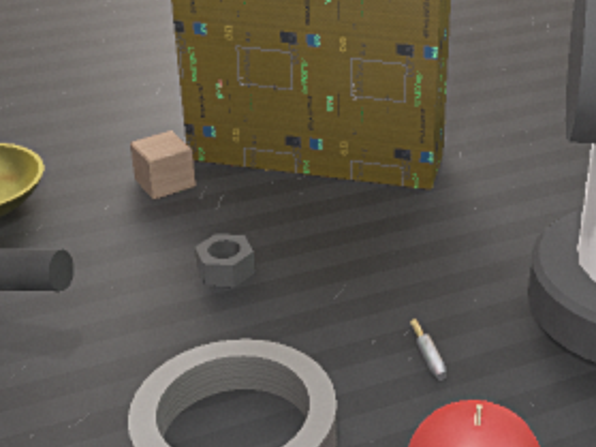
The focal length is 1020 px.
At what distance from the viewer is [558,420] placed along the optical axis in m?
0.535

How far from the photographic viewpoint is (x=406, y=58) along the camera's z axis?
67.6 centimetres

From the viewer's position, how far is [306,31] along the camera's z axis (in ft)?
2.253

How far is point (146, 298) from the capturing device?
0.638 metres

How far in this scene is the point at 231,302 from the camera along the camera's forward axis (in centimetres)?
63.1

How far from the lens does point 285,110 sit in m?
0.726
